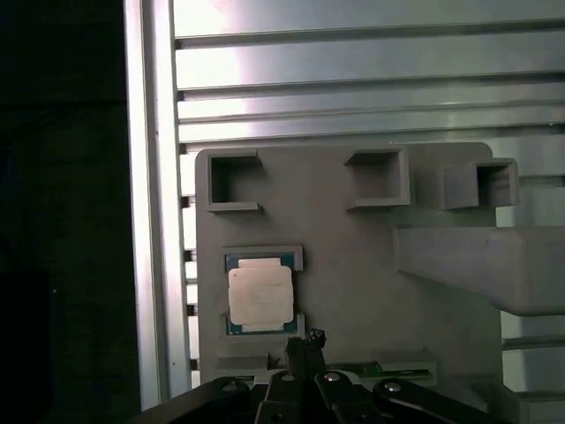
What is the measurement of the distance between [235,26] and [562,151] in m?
0.266

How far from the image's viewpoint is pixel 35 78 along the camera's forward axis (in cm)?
110.5

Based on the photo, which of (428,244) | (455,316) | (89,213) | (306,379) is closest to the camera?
(306,379)

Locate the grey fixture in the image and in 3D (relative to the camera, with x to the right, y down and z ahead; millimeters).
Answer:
(352, 282), at (51, 47, 251)

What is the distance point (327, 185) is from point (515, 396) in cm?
18.5

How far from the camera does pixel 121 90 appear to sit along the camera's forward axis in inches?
43.25

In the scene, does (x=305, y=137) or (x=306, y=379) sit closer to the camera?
(x=306, y=379)

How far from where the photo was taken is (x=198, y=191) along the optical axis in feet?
0.836

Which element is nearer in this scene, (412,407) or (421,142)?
(412,407)

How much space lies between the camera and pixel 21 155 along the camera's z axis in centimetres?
110.1

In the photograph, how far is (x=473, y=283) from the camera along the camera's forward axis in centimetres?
13.9

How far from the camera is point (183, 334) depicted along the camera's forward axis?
257 mm

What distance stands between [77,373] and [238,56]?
1186 millimetres

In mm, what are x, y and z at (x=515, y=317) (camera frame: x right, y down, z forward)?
(174, 75, 258)

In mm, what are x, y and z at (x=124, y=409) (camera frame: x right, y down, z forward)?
(-486, 598, 1075)

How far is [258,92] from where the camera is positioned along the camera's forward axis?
263mm

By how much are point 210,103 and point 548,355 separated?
0.315m

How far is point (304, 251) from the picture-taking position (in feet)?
0.827
